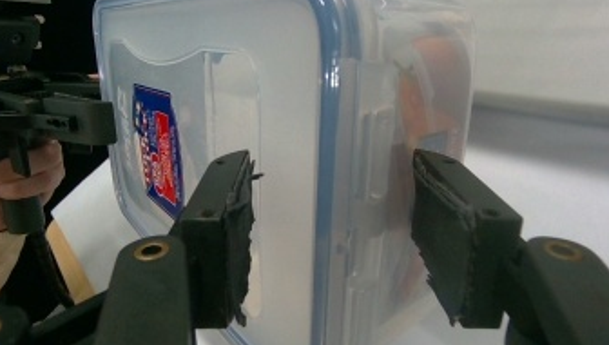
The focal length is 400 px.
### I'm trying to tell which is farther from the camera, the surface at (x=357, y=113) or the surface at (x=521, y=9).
surface at (x=521, y=9)

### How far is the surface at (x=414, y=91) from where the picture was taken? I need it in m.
0.093

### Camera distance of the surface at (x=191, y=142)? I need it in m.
0.160

